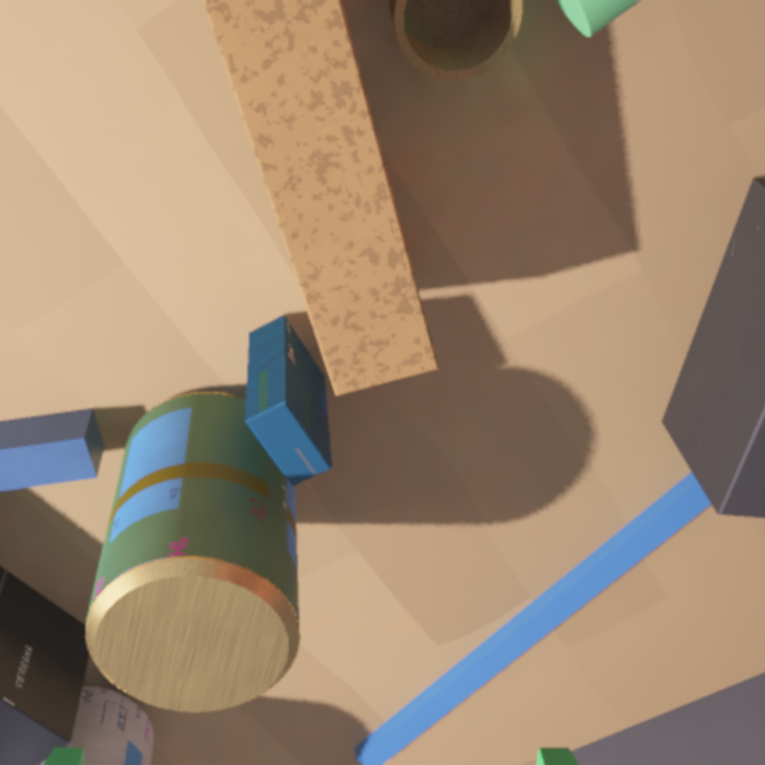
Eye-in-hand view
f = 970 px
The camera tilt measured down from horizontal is 58°.
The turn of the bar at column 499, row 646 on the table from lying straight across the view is 49°.
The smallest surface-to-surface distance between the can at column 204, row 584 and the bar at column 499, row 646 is 139 mm.
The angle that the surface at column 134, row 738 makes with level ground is 90°.
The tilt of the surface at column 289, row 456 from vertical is 90°.
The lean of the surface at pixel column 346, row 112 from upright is 90°.
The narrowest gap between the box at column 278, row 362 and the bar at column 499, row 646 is 163 mm.
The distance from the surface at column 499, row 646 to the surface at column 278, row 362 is 213 mm.
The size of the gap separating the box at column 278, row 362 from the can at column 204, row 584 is 12 mm.
